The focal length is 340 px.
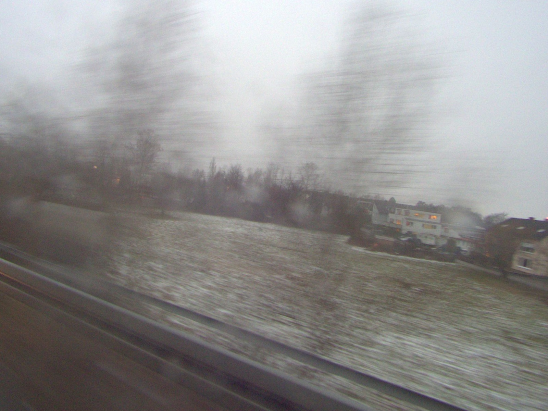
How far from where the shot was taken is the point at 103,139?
820 cm

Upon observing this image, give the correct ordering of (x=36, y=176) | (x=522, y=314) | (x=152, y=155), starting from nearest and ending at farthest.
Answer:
(x=152, y=155)
(x=36, y=176)
(x=522, y=314)

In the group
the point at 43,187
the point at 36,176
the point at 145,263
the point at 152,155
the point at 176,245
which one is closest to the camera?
the point at 152,155

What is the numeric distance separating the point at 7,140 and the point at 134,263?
765 centimetres

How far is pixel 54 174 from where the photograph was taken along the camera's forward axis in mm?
12057

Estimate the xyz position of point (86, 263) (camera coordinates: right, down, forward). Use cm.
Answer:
(-667, 199, 1168)

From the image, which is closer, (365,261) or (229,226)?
(229,226)

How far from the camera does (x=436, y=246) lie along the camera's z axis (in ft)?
27.3

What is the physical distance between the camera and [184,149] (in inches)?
290

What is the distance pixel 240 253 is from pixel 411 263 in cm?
481

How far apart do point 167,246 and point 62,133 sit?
666cm

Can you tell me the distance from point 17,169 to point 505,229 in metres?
62.3

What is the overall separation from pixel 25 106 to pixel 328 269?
11.1m

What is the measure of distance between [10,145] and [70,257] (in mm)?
4218

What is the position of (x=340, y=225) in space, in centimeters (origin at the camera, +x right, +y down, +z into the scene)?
(185, 55, 944)

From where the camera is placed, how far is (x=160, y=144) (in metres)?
8.50

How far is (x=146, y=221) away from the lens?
8.51m

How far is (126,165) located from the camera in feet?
24.3

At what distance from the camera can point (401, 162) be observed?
969cm

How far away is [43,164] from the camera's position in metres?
11.8

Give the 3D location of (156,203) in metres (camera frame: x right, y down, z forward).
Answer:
(-2.60, -0.03, 7.37)

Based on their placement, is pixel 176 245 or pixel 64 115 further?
pixel 64 115

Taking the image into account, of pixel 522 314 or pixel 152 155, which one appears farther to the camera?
pixel 522 314
